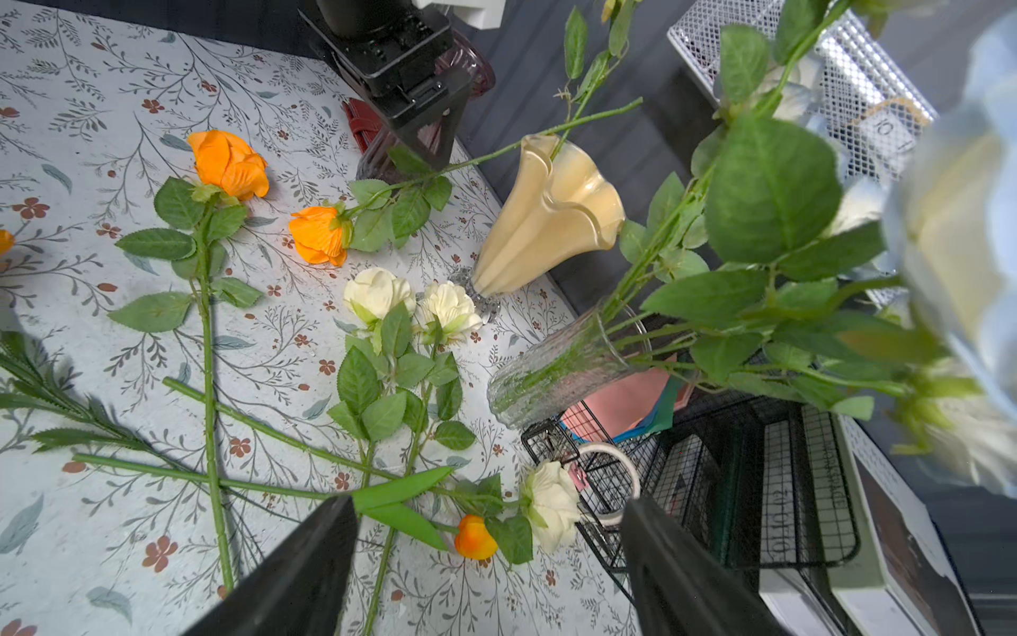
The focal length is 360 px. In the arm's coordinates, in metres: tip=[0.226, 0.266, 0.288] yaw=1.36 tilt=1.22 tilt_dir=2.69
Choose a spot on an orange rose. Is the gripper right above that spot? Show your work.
Orange rose: pixel (231, 166)
Going straight down, the gripper lands at: (293, 583)
Gap right in the image ≈ -0.177 m
Gap up in the image ≈ 0.310 m
Image right, in the arm's axes = (cos(yaw), sin(yaw)) = (cos(1.36), sin(1.36)) = (0.209, 0.978)
Image up, in the arm's axes = (-sin(yaw), cos(yaw)) = (-0.978, 0.209)
Move = gap right * image right + gap up * image up = -0.177 * (0.209, 0.978) + 0.310 * (-0.978, 0.209) = (-0.340, -0.108) m
Target = tip + move = (0.226, 0.266) + (-0.340, -0.108) = (-0.114, 0.158) m
Distance to move = sqrt((-0.340)^2 + (-0.108)^2) = 0.357 m
Lined up (within 0.02 m)? 0.357 >= 0.02, so no
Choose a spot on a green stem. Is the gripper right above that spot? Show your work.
Green stem: pixel (210, 206)
Going straight down, the gripper lands at: (293, 583)
Gap right in the image ≈ -0.178 m
Gap up in the image ≈ 0.273 m
Image right, in the arm's axes = (cos(yaw), sin(yaw)) = (cos(1.36), sin(1.36)) = (0.209, 0.978)
Image up, in the arm's axes = (-sin(yaw), cos(yaw)) = (-0.978, 0.209)
Move = gap right * image right + gap up * image up = -0.178 * (0.209, 0.978) + 0.273 * (-0.978, 0.209) = (-0.304, -0.117) m
Target = tip + move = (0.226, 0.266) + (-0.304, -0.117) = (-0.078, 0.149) m
Distance to move = sqrt((-0.304)^2 + (-0.117)^2) = 0.326 m
Lined up (within 0.02 m)? 0.326 >= 0.02, so no
